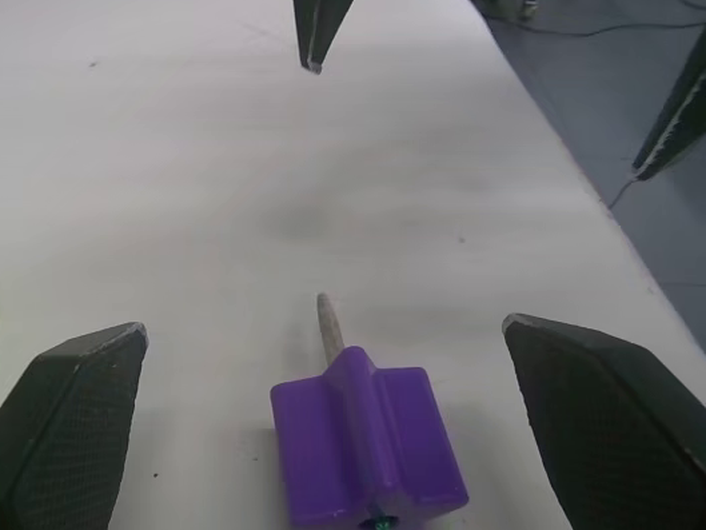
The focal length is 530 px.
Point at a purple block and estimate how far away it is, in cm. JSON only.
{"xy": [366, 453], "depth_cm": 9.1}
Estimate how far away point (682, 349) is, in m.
0.135
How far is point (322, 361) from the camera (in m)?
0.136
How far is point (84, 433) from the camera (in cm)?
7.2
